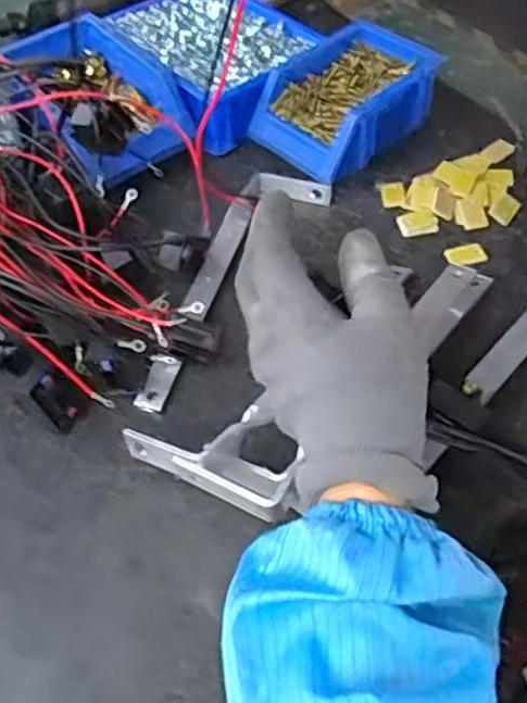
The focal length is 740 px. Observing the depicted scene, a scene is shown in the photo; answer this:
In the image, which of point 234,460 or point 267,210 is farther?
point 234,460

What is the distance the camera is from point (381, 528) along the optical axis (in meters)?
0.299

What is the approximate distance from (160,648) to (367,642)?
170mm

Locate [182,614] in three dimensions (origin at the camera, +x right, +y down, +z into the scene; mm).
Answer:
(-47, 150, 433)

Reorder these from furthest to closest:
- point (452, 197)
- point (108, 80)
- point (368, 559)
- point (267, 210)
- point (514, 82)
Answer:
point (514, 82) > point (108, 80) > point (452, 197) > point (267, 210) > point (368, 559)

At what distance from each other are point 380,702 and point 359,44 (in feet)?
1.916

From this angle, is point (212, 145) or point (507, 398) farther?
point (212, 145)

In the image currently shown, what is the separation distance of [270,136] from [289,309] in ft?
1.226

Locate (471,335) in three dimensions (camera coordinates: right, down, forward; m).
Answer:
(0.153, -0.013, 0.545)

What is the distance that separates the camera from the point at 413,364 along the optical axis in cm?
32.3

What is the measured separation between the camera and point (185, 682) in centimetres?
40.9

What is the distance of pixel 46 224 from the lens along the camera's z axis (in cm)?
55.7

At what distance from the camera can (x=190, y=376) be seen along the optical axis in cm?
53.5

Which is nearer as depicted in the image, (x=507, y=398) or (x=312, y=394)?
(x=312, y=394)

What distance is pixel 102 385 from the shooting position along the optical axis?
514 mm

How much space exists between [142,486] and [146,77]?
1.353 ft

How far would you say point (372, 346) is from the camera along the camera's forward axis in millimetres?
320

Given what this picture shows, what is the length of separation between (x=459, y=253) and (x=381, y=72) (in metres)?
0.201

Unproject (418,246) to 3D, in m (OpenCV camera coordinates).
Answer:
(0.128, -0.087, 0.604)

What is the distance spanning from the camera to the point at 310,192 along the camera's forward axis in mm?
638

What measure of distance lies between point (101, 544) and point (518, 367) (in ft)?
0.969

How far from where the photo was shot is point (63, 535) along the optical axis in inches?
18.17

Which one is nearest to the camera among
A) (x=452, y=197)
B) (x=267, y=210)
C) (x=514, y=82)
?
(x=267, y=210)
